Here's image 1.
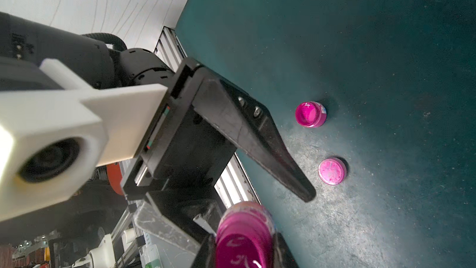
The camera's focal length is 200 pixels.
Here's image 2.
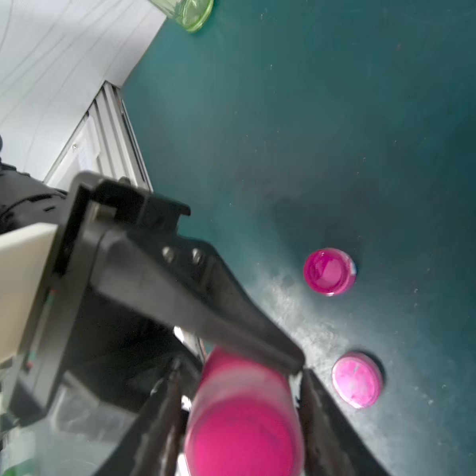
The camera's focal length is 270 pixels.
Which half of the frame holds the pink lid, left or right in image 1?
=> right
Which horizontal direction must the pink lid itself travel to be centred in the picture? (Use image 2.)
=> left
